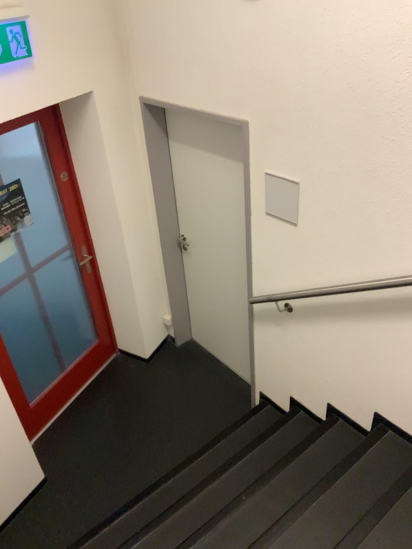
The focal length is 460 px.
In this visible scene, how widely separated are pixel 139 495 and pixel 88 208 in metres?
1.84

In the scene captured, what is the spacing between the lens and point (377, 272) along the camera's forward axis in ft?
6.35

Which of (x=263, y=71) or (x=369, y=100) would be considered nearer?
(x=369, y=100)

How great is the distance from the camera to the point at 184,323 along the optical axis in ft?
12.6

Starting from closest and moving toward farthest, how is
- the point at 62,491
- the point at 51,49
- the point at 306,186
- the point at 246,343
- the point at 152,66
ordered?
the point at 306,186
the point at 51,49
the point at 152,66
the point at 62,491
the point at 246,343

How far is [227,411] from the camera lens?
3250 millimetres

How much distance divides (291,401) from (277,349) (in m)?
0.38

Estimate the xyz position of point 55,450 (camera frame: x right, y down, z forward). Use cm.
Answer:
(-101, 123, 309)

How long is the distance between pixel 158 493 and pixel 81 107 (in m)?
2.29

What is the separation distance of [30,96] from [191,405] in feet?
7.43

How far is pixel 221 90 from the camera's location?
7.36ft

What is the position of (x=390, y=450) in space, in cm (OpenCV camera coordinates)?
(87, 85, 214)

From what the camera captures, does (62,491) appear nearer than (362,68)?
No

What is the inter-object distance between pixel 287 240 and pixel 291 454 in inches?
44.6

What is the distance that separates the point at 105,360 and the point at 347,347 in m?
2.17

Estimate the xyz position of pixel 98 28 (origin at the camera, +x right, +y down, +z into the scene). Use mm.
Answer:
(-593, -1343, 2559)

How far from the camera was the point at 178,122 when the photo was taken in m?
2.89

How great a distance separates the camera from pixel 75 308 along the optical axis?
11.7 ft

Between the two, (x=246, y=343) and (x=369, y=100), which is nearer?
(x=369, y=100)

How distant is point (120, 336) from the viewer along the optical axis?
12.4ft

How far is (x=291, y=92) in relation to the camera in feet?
6.27

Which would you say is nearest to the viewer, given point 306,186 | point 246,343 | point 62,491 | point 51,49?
point 306,186

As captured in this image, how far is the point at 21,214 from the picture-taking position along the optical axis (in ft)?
9.08
